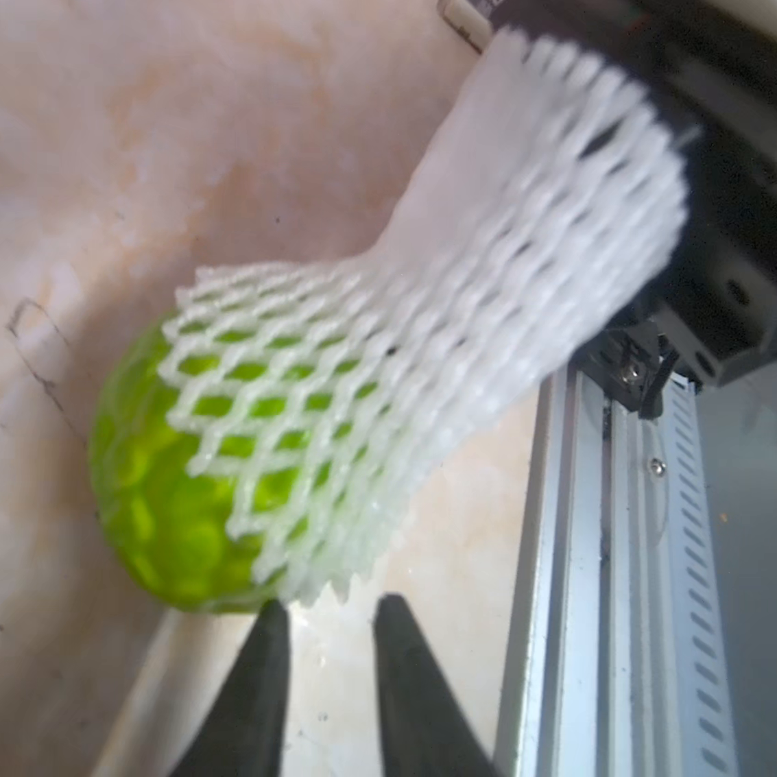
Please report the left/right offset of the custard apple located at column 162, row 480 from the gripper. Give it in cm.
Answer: Something like 3.3 cm left.
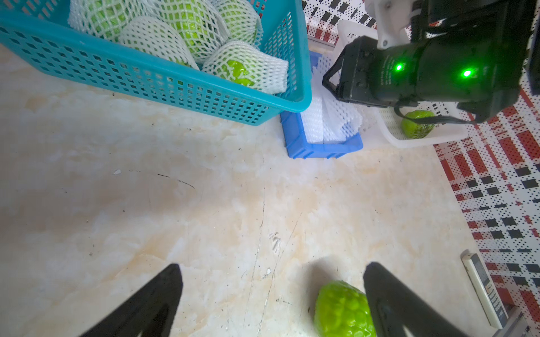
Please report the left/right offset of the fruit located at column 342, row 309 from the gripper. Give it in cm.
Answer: Something like 8.2 cm right.
